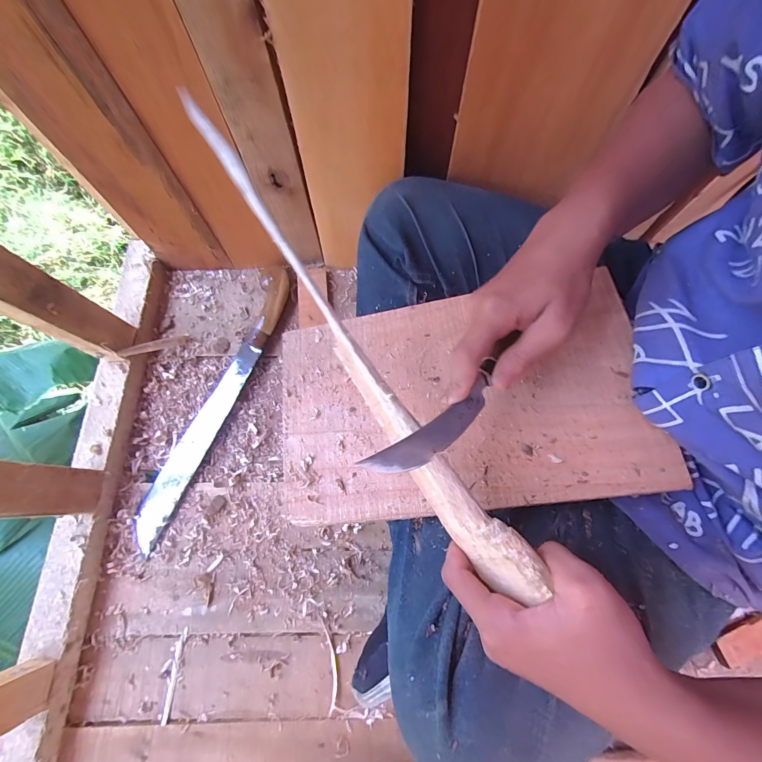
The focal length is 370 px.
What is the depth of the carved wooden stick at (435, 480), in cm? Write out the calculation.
Endpoints: (178, 93), (553, 595)
Actual size ≈ 43.3 cm
Size in pixels = √((553 - 178)² + (595 - 93)²) = 627 px
Depth = focal length × actual size / size in pixels = 370 × 43.3 / 627 = 25.6 cm
